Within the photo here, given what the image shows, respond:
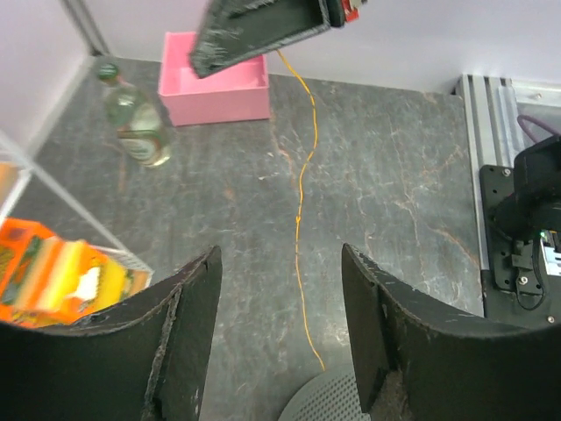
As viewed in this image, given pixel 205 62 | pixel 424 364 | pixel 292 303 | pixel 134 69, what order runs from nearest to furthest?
pixel 424 364 → pixel 205 62 → pixel 292 303 → pixel 134 69

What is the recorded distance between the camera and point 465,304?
445 mm

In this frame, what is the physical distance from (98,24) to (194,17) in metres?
0.203

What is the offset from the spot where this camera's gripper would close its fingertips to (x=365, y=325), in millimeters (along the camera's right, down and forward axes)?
(27, 16, -43)

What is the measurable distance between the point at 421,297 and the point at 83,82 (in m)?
0.736

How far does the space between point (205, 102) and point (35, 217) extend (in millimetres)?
308

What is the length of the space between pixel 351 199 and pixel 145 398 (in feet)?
1.545

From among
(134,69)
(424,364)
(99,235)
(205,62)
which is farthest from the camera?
(134,69)

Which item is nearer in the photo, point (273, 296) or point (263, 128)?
point (273, 296)

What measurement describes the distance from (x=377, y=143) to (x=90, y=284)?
0.453m

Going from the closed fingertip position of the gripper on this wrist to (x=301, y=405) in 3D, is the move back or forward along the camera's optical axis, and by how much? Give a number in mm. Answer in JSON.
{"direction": "forward", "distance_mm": 215}

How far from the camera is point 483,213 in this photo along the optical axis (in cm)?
50.5

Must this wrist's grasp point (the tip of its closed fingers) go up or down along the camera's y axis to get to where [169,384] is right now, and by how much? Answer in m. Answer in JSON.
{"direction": "down", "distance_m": 0.022}

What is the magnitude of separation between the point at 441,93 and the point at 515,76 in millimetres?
127

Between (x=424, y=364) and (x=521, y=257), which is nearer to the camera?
(x=424, y=364)

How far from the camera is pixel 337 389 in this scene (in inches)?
13.51

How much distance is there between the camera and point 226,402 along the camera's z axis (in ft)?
1.295

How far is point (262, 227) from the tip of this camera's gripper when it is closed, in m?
0.350

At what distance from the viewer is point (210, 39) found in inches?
7.44

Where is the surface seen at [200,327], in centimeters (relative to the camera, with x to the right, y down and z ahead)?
(-2.7, 3.7, 11.0)

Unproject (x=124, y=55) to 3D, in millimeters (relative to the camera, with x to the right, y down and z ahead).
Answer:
(-342, -329, 719)

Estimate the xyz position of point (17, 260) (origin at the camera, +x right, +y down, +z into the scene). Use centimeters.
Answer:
(-25.5, 4.7, 32.4)

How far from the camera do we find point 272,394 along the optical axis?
0.398 m

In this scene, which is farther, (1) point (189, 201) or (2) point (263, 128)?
(2) point (263, 128)

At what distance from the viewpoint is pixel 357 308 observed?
0.117 m

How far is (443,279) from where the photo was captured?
0.460 metres

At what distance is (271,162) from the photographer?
1.806 feet
